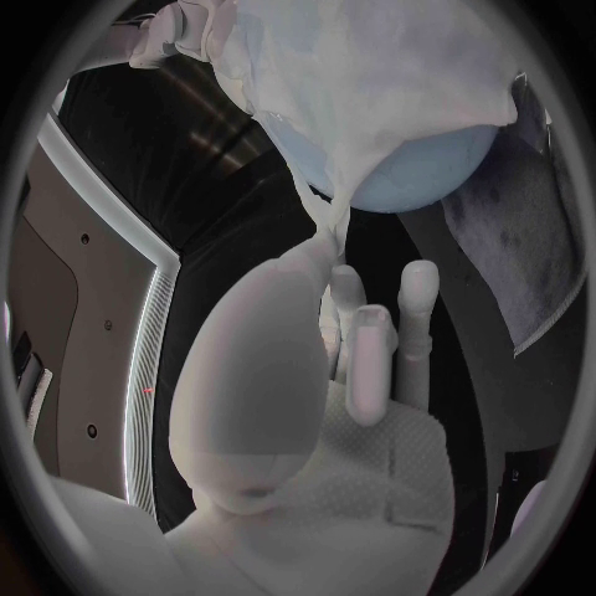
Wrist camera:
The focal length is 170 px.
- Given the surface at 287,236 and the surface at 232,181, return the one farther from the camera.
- the surface at 232,181
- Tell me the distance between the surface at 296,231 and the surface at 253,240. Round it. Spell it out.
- twenty-nine centimetres
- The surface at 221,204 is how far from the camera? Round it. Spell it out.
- one hundred sixteen centimetres
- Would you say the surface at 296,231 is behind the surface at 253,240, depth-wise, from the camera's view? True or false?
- false
